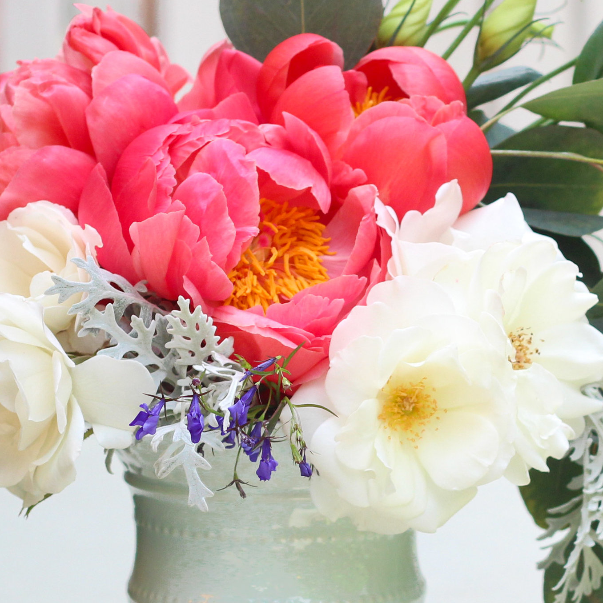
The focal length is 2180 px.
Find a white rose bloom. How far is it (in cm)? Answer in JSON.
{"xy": [409, 411], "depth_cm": 72.1}
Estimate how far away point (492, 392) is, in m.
0.709
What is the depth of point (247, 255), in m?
0.745
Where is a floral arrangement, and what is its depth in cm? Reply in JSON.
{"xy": [401, 266], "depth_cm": 72.3}
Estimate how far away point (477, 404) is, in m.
0.715
